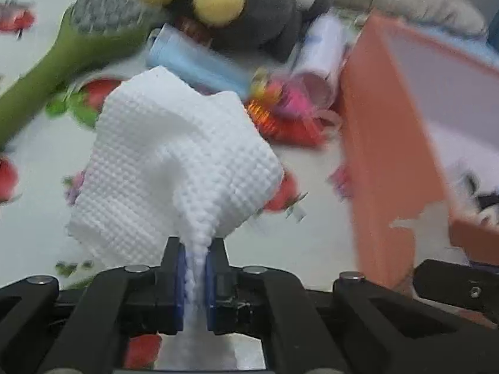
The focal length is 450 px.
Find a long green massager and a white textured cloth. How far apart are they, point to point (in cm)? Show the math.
Long green massager: at (106, 25), depth ~ 46.5 cm
White textured cloth: at (182, 162), depth ~ 16.0 cm
Difference in the image plane ~ 16.5 cm
Depth difference = 46.5 - 16.0 = 30.5 cm
Straight-line distance = sqrt(difference in the image plane**2 + depth difference**2) = sqrt(16.5**2 + 30.5**2) = 34.7 cm
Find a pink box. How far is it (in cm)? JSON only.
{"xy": [488, 127], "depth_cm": 56.1}
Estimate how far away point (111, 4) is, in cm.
48.9
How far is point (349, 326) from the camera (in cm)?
8.1
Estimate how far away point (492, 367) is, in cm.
5.3
